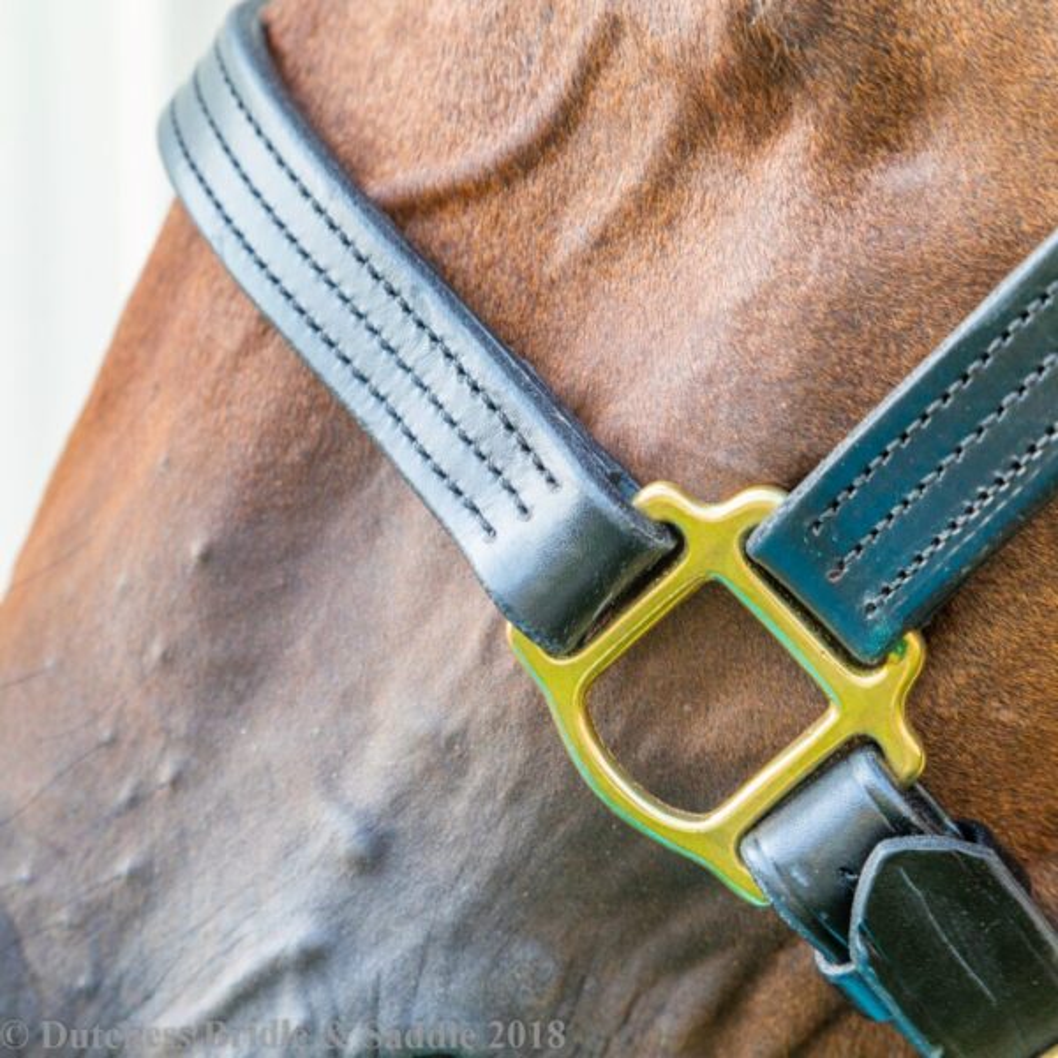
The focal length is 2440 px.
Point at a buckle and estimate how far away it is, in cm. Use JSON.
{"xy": [797, 637], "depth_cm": 38.9}
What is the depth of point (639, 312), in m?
0.41
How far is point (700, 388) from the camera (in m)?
0.40
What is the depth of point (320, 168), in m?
0.43
